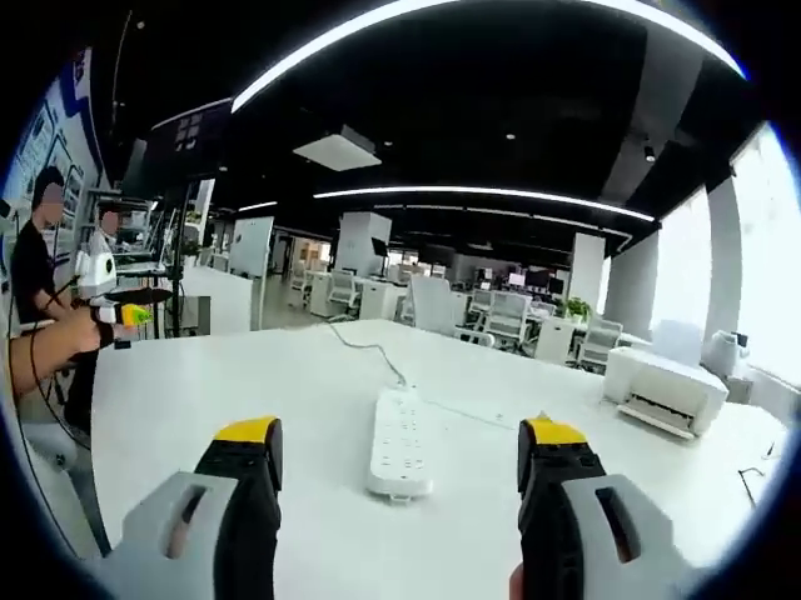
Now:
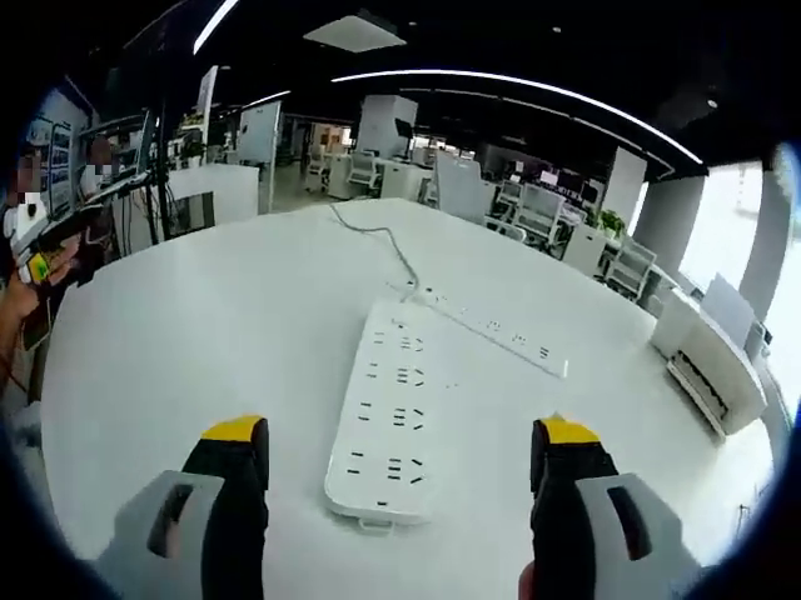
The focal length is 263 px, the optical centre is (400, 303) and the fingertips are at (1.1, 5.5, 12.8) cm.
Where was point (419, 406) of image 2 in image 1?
[417, 438]
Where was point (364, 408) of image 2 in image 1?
[386, 439]
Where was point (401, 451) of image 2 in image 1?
[411, 456]
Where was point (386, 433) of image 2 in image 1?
[400, 448]
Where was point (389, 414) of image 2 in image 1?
[400, 441]
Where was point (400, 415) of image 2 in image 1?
[407, 442]
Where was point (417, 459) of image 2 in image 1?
[420, 459]
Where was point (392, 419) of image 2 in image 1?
[402, 443]
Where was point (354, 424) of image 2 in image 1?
[381, 445]
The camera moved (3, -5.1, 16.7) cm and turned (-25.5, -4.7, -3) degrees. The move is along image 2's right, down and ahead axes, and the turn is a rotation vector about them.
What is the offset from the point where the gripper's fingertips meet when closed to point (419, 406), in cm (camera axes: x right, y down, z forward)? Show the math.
In image 1: (417, 438)
Lens distortion: too large to triangulate
Depth by eye ≈ 19.1 cm
Right of the camera ≈ 1.5 cm
Down from the camera ≈ 8.0 cm
Offset = (right, down, depth) - fingertips = (1.5, 8.0, 19.1) - (1.1, 5.5, 12.8) = (0.4, 2.5, 6.3) cm
Between the fingers? no
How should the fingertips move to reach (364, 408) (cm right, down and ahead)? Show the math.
In image 1: (386, 439)
Lens distortion: too large to triangulate
Depth by eye ≈ 18.1 cm
Right of the camera ≈ -2.6 cm
Down from the camera ≈ 7.7 cm
Offset = (right, down, depth) - fingertips = (-2.6, 7.7, 18.1) - (1.1, 5.5, 12.8) = (-3.7, 2.2, 5.3) cm
Between the fingers? no
